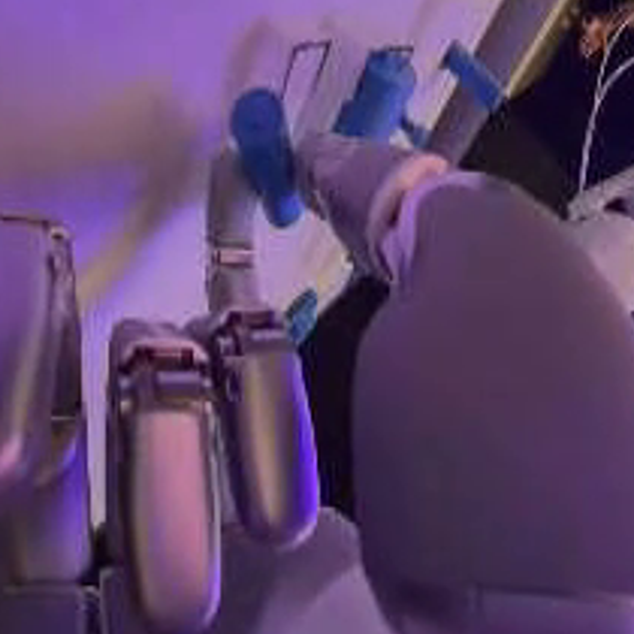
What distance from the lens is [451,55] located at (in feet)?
0.728

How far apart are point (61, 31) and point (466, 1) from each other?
229 millimetres

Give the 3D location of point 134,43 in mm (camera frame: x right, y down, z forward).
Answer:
(-42, -49, 78)

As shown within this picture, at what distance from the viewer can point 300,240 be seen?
0.253 metres

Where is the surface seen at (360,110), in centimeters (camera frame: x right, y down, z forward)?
(1.6, -6.1, 14.1)

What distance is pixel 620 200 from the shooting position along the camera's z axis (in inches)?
12.86

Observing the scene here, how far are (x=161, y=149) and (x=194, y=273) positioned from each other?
0.216 feet

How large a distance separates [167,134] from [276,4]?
0.044 metres

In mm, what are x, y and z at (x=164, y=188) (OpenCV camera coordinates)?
(-48, -32, 120)

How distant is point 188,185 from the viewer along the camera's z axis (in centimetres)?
12.9

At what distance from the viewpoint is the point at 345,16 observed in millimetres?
132

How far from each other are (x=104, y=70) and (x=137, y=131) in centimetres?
2.1

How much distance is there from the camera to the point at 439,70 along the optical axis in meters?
0.243

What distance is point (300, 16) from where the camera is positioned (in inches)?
4.54

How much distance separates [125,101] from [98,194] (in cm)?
2.3

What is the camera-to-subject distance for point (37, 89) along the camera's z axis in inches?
2.57

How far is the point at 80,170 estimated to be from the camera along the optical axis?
0.289 feet
